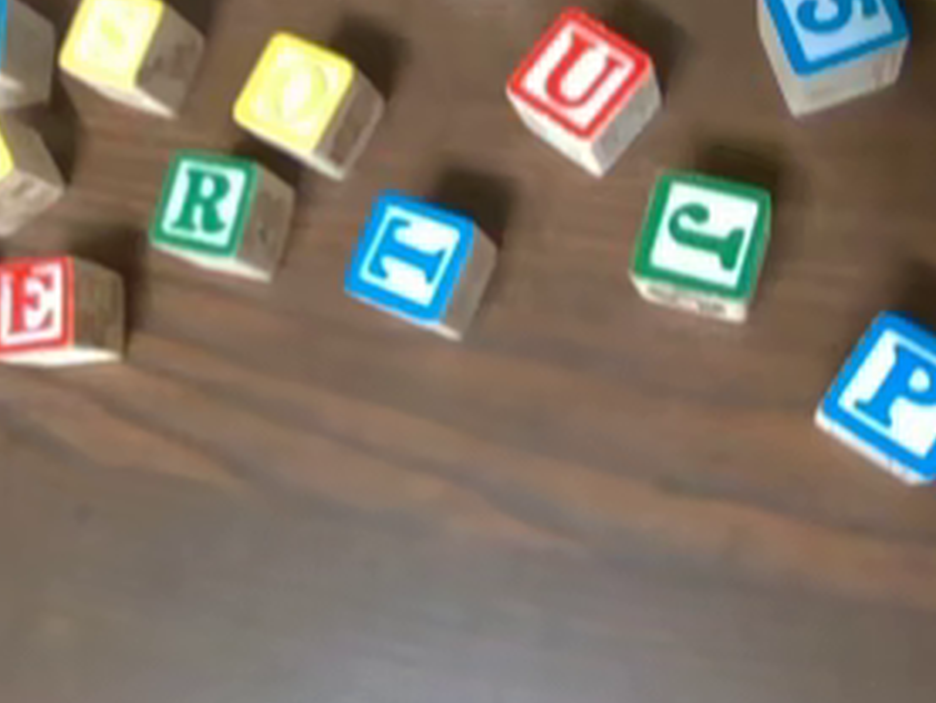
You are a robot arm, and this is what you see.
**If this photo were mirrored left-to-right, would the yellow-faced cube @ (x=309, y=103) appear on the right or left of the red-faced cube @ (x=586, y=79)?**
Right.

**Viewed from the camera, which direction does the yellow-faced cube @ (x=309, y=103) move if it trades places with the red-faced cube @ (x=586, y=79): left or right?**
Right.

